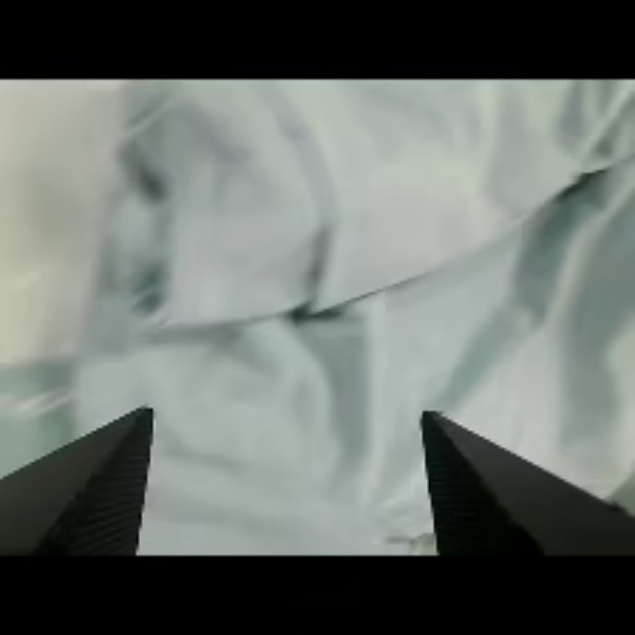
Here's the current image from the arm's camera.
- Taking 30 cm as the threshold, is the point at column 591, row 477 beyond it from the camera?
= Yes
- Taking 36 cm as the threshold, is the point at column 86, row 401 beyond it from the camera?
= No
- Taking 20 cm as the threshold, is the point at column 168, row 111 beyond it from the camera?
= Yes
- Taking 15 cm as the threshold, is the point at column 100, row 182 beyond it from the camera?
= Yes
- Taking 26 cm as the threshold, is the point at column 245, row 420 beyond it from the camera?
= Yes
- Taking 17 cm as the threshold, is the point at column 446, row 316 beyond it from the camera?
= Yes
